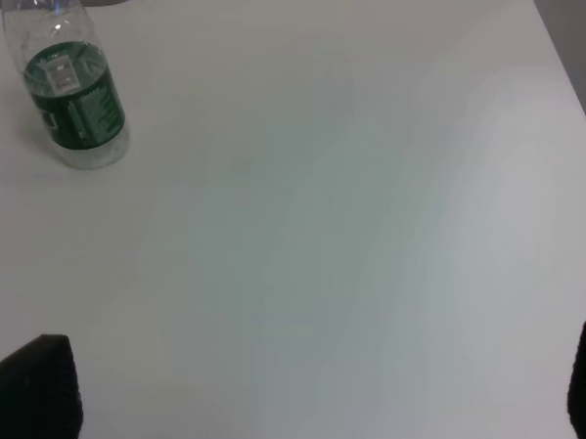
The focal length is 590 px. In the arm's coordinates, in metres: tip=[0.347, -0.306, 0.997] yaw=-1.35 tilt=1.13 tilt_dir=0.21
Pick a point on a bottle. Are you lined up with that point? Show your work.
Bottle: pixel (73, 98)
Going straight down, the gripper lands: below the picture
Offset right in the picture ~ -0.144 m
Offset up in the picture ~ 0.265 m
Picture right, in the arm's axes = (cos(yaw), sin(yaw)) = (cos(-1.35), sin(-1.35)) = (0.219, -0.976)
Picture up, in the arm's axes = (-sin(yaw), cos(yaw)) = (0.976, 0.219)
Move = offset right * picture right + offset up * picture up = -0.144 * (0.219, -0.976) + 0.265 * (0.976, 0.219) = (0.227, 0.199) m
New position = tip + move = (0.347, -0.306) + (0.227, 0.199) = (0.574, -0.107) m
Length of the move = sqrt(0.227**2 + 0.199**2) = 0.302 m
Lined up (within 0.02 m)? 0.302 >= 0.02, so no
